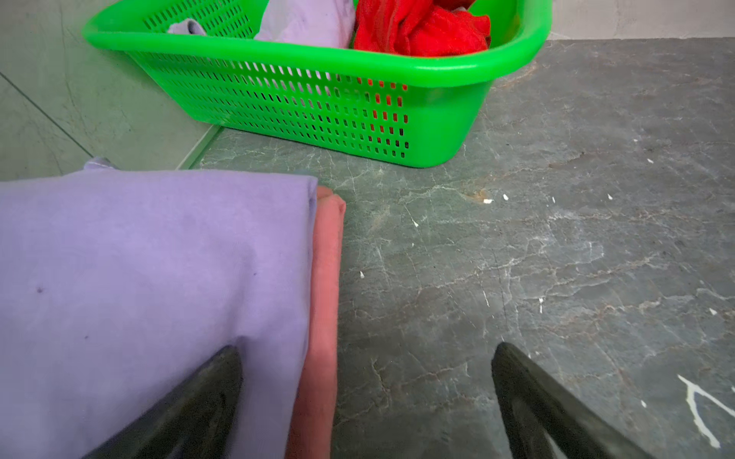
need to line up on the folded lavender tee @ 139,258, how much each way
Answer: Left by 0.086 m, up by 0.031 m
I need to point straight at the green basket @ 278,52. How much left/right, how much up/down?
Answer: Left by 0.049 m, up by 0.102 m
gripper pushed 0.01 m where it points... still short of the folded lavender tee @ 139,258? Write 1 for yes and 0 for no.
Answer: 1
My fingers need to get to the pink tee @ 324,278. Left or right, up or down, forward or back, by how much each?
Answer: Left by 0.018 m, up by 0.014 m, forward by 0.031 m
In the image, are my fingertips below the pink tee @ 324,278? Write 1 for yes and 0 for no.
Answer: 1
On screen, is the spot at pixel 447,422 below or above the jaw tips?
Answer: Below
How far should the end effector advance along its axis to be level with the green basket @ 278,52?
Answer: Around 0.113 m
